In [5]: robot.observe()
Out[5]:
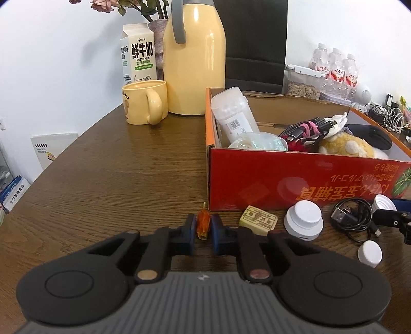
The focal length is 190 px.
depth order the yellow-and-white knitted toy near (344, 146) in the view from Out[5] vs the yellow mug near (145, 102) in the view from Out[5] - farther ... yellow mug
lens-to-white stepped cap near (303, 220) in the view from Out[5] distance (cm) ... 15
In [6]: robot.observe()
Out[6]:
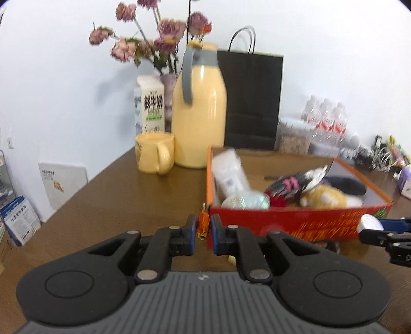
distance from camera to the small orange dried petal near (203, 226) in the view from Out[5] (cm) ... 14
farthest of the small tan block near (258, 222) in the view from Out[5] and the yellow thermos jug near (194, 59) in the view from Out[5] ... yellow thermos jug
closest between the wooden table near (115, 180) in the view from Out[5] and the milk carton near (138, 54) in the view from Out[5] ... wooden table
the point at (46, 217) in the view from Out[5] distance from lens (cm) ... 17
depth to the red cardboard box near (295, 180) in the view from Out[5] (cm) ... 16
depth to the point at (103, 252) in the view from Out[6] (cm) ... 7
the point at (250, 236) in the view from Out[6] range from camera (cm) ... 9
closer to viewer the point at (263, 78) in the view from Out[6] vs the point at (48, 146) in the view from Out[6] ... point at (263, 78) in the view from Out[6]
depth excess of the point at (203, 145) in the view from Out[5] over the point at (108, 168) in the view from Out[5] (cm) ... 5
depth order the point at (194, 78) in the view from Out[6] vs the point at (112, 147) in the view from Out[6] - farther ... point at (112, 147) in the view from Out[6]
